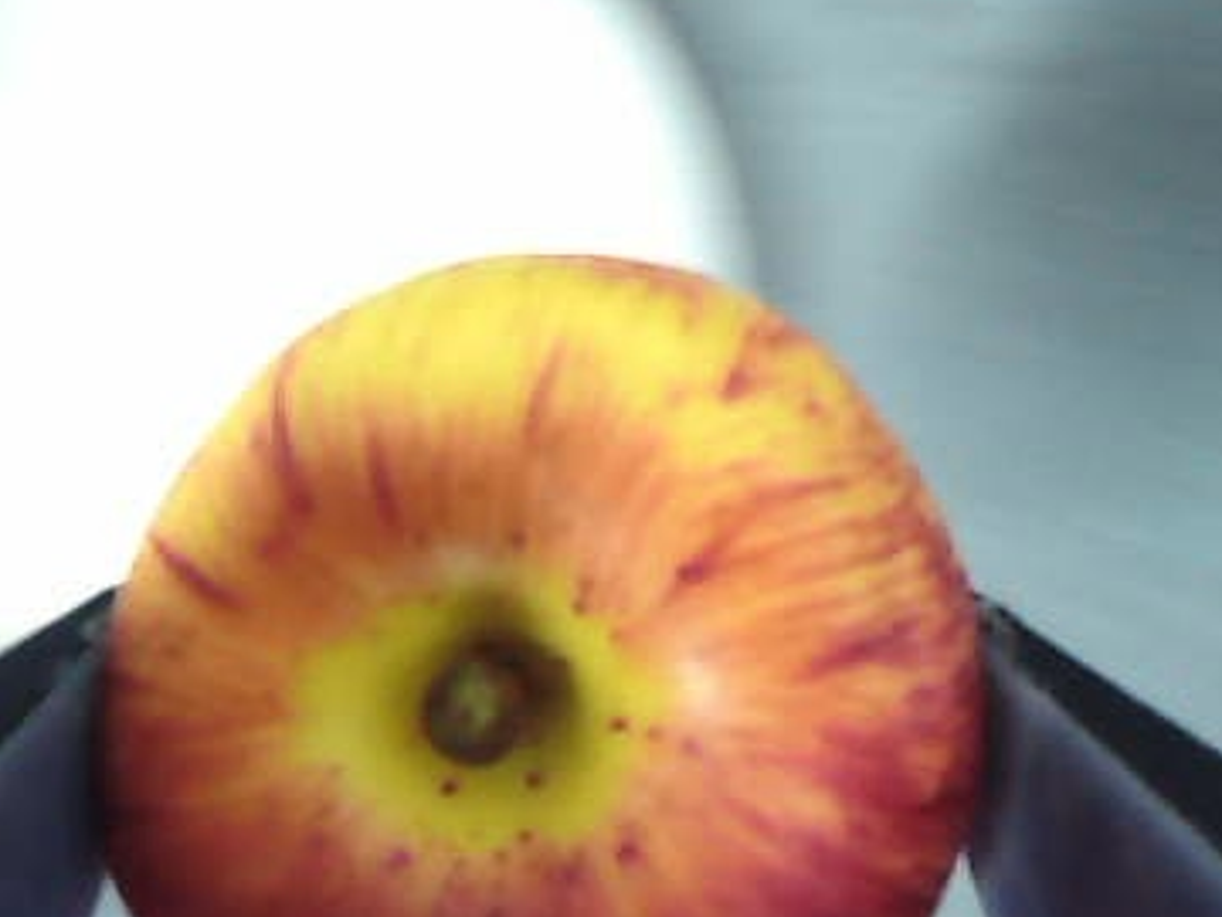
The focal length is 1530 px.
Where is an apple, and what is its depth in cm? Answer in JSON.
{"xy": [544, 691], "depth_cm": 10.8}
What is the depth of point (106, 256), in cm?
31.2
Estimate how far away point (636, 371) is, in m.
0.112
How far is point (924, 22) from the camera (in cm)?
27.7
